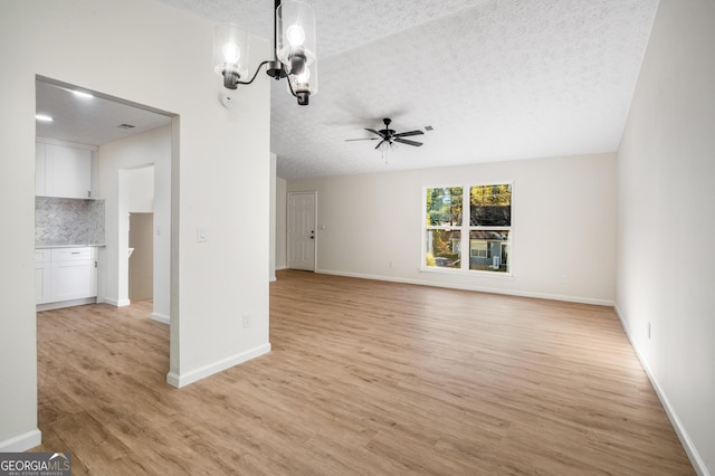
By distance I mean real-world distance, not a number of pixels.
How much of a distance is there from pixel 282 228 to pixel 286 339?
19.1 ft

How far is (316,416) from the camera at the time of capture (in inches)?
82.9

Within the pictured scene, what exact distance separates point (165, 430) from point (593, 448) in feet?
7.84

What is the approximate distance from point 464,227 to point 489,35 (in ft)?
12.9

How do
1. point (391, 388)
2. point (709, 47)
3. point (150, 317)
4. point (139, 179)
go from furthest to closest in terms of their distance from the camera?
point (139, 179) > point (150, 317) > point (391, 388) > point (709, 47)

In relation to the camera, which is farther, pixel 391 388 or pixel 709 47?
pixel 391 388

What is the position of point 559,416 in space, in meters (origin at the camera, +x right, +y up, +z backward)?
(1.28, -1.13, -2.12)

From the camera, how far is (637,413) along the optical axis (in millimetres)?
2143

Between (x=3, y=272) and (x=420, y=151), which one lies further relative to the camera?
(x=420, y=151)

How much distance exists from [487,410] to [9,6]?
137 inches

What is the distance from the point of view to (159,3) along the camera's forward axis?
7.50 ft

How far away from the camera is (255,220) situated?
118 inches

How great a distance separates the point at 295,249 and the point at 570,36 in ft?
24.0

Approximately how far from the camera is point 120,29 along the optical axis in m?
2.09

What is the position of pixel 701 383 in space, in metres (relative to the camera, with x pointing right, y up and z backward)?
(1.69, -0.72, -1.64)

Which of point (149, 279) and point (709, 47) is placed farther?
point (149, 279)

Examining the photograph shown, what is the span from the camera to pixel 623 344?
3467 mm

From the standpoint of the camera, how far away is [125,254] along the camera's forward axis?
488cm

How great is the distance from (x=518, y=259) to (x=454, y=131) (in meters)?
2.59

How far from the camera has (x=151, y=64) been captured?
88.4 inches

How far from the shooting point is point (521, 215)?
5902mm

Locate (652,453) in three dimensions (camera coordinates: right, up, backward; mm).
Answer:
(1562, -1137, -1765)

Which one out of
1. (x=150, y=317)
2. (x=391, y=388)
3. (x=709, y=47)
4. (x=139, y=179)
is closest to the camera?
(x=709, y=47)
